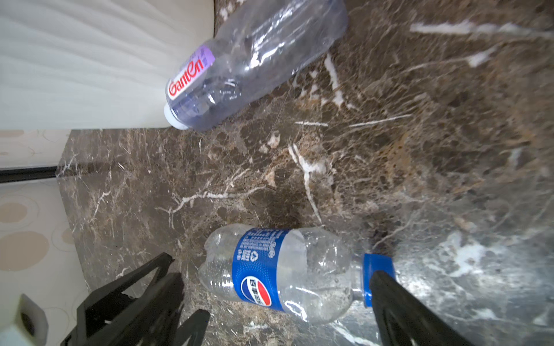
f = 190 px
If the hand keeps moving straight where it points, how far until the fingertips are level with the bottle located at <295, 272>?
2.6 cm in the pointing direction.
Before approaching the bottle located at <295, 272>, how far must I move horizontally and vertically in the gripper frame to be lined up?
Shift 1.4 cm right and 2.8 cm down.
